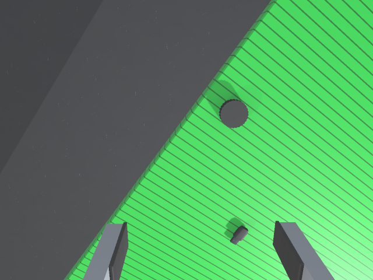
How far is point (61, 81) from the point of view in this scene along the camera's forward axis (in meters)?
0.985

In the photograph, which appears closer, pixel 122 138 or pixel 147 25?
pixel 147 25

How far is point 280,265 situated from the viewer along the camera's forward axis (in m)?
0.486

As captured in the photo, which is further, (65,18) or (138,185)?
(65,18)

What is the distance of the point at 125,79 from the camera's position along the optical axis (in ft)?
3.253

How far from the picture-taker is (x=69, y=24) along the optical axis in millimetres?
930

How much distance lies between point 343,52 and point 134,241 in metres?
0.430

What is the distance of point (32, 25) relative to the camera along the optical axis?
0.927 metres

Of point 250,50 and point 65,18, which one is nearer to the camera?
point 250,50

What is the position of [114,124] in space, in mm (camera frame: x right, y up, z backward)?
(-275, 59, -1039)

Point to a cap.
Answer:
(234, 113)

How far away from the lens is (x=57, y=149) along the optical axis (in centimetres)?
105.9

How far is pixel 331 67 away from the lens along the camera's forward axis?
1.271 feet

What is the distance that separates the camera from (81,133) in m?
1.044

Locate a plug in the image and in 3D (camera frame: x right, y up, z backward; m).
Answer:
(239, 234), at (0.087, -0.156, -0.451)

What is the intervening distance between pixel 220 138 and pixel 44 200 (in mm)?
981

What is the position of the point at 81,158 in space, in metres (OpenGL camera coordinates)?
(-0.410, -0.074, -1.074)

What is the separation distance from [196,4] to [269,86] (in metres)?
0.664

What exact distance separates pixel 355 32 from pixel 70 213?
1.145m
